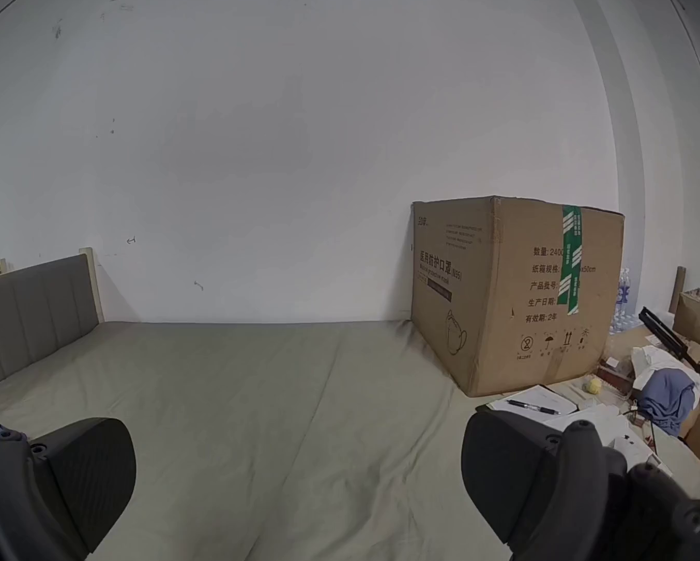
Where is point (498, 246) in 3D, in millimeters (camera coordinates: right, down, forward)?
(339, -75, 622)

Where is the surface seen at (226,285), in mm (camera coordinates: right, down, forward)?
(-522, 22, 1176)

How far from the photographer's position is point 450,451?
20.18 inches

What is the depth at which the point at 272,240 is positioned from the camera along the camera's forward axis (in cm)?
116.3

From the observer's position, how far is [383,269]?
1.241m

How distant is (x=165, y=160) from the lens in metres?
1.025

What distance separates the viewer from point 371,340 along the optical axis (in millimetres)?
1055

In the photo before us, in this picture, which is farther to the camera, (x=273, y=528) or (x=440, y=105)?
(x=440, y=105)

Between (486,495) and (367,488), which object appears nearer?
(486,495)

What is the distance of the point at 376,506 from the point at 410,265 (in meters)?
0.980

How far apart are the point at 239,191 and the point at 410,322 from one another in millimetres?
901

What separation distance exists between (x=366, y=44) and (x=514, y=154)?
815 millimetres

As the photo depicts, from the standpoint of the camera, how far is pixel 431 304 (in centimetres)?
103.6

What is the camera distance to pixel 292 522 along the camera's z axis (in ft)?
1.137

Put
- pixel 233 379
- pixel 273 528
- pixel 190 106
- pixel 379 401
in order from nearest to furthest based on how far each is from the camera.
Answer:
pixel 273 528
pixel 379 401
pixel 233 379
pixel 190 106

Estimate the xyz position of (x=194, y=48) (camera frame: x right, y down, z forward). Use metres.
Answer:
(-0.641, -1.061, 0.922)

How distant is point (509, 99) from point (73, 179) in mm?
2172

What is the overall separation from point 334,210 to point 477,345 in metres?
0.753

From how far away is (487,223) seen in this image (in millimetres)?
639

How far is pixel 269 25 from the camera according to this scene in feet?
3.106

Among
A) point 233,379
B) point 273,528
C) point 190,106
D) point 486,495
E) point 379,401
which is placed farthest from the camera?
point 190,106

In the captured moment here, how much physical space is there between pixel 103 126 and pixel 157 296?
90.3 centimetres

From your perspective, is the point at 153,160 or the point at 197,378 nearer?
the point at 197,378
